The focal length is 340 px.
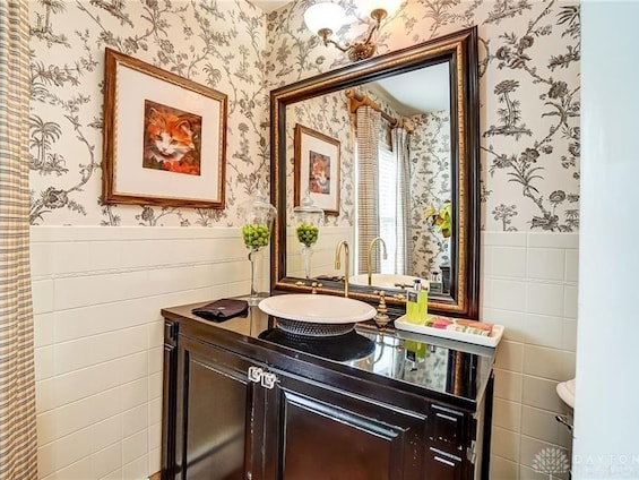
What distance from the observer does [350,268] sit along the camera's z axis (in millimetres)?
1641

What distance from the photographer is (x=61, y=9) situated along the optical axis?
3.76 feet

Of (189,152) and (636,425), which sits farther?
(189,152)

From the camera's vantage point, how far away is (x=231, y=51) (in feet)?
5.76

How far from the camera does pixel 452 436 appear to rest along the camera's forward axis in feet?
2.53

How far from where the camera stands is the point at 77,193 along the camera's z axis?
1215 millimetres

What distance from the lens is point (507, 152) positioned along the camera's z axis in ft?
4.09

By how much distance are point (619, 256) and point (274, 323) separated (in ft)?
3.60

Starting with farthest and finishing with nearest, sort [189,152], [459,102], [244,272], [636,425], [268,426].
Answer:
[244,272]
[189,152]
[459,102]
[268,426]
[636,425]

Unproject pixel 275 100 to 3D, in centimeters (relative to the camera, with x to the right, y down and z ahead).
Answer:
(-25, -78, 187)

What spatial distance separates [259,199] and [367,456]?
4.30 ft

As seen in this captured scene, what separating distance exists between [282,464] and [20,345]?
0.90 metres

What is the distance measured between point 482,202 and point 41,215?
1.58 meters

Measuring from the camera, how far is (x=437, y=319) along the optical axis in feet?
4.21

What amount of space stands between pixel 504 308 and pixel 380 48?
47.8 inches

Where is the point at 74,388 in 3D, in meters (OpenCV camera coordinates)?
(-0.92, 0.56, 1.22)

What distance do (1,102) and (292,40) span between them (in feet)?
4.56

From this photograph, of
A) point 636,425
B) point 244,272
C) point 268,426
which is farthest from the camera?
point 244,272

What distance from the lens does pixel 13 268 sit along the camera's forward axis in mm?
964

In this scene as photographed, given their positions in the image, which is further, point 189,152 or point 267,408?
point 189,152

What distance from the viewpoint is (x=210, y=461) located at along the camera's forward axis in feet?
4.13

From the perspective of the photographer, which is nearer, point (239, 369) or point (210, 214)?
point (239, 369)

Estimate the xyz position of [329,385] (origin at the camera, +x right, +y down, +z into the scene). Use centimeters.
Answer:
(3, 41, 95)
